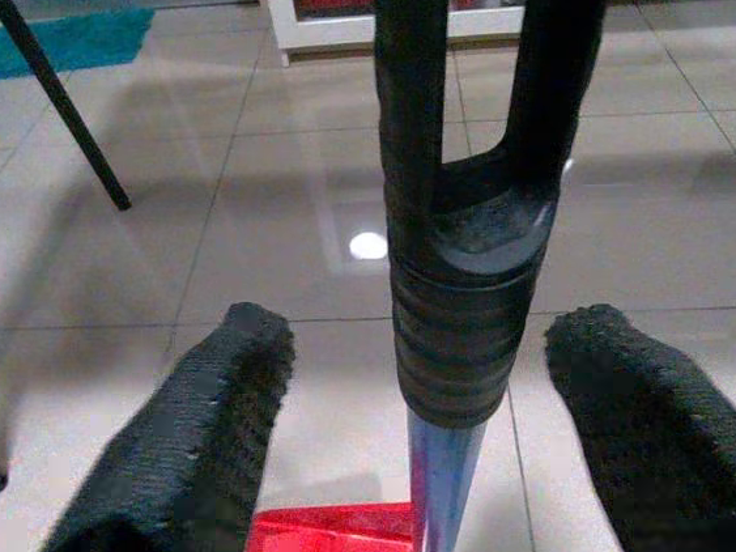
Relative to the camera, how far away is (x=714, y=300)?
849 mm

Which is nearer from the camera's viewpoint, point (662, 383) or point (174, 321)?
point (662, 383)

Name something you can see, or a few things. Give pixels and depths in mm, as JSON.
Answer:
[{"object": "black forked grip", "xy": [459, 277], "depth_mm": 75}]

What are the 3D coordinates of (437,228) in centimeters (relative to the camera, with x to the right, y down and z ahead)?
(0.9, -0.6, 7.1)

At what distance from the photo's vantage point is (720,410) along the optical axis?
2.58 inches

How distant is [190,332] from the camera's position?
916 mm

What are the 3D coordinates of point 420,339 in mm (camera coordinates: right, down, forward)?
(9, 11, 89)

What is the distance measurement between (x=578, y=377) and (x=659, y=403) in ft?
0.072

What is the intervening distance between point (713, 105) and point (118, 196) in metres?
1.275

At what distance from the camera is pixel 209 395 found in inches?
2.75

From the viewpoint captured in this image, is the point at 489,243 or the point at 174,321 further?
the point at 174,321

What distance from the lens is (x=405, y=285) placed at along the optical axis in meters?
0.080

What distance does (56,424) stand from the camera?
0.839 metres

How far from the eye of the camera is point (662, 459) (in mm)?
70

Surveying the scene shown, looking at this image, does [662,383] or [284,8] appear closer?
[662,383]

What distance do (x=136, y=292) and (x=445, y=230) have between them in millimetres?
1010

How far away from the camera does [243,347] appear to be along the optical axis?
8.3cm
